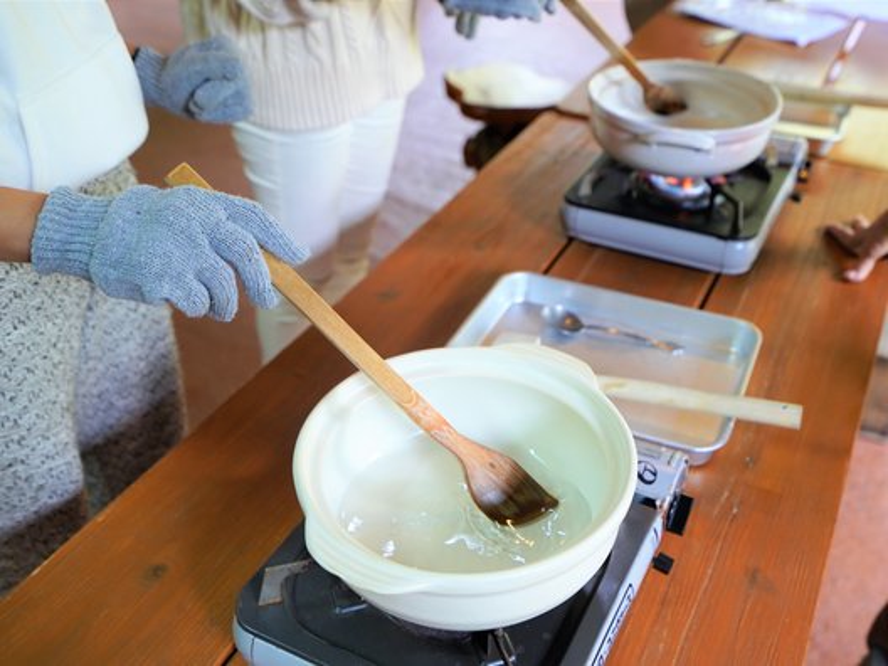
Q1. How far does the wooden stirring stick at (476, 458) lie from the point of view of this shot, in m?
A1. About 0.968 metres

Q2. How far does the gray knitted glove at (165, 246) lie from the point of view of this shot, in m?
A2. About 0.935 metres

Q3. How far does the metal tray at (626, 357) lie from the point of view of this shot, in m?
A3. About 1.255 metres

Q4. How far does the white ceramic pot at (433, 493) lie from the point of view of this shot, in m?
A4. About 0.984 metres

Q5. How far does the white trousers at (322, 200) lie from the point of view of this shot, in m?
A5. About 1.658 metres

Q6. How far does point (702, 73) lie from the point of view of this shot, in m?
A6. About 1.488 metres

